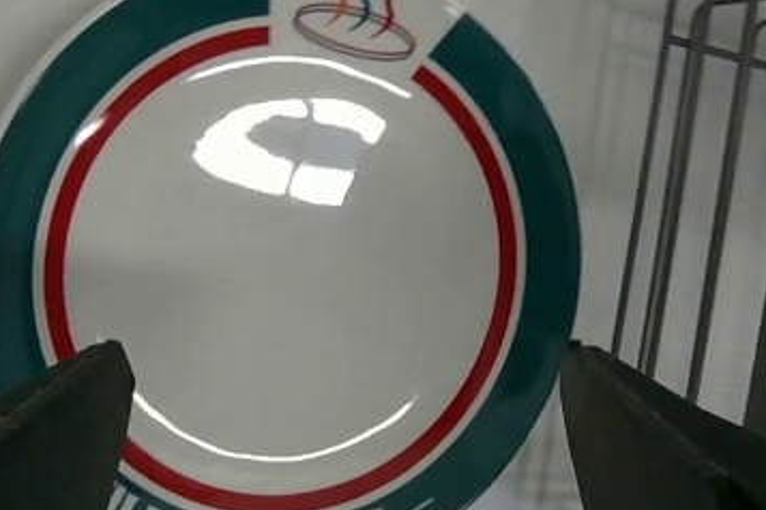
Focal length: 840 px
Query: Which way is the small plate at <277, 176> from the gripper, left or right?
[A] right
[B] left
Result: B
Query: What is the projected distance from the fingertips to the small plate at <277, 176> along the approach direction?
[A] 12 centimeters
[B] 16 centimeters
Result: A
